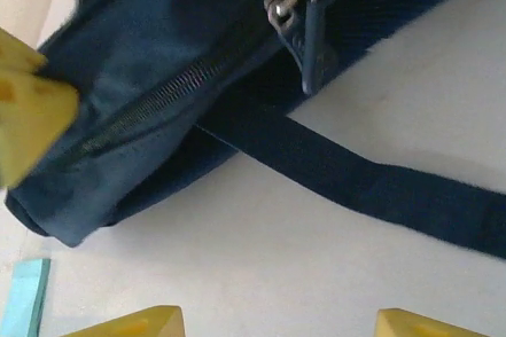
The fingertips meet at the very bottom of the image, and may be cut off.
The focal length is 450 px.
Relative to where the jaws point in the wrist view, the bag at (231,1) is 5.4 cm up.
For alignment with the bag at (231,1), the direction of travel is left.
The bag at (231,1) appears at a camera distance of 14.9 cm.
